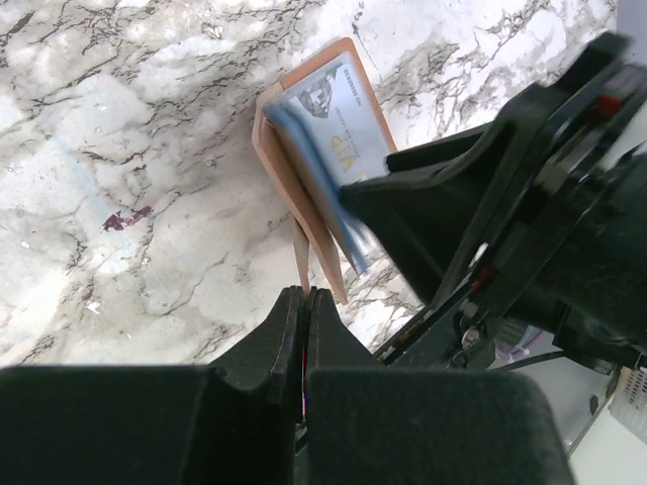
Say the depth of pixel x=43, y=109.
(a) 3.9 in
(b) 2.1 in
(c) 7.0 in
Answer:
c
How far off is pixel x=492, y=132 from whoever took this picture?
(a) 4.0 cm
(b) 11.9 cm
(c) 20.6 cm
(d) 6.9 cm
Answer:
b
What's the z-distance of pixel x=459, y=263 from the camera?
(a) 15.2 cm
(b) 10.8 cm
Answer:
a
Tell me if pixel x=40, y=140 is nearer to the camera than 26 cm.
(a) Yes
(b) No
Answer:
a
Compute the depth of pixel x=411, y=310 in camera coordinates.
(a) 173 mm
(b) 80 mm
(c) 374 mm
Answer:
c
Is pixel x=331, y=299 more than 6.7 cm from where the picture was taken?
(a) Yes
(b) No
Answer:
a
